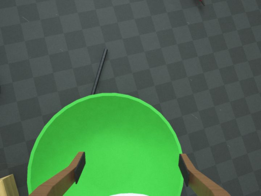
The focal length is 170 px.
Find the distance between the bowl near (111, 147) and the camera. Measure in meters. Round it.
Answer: 0.21 meters
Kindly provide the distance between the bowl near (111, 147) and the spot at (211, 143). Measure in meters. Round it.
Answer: 0.14 meters
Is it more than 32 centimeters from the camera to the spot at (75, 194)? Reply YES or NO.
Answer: NO
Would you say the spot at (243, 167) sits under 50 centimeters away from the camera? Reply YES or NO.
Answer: YES
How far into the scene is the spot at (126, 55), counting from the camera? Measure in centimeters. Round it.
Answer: 24 centimeters
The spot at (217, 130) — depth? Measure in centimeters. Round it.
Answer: 24 centimeters
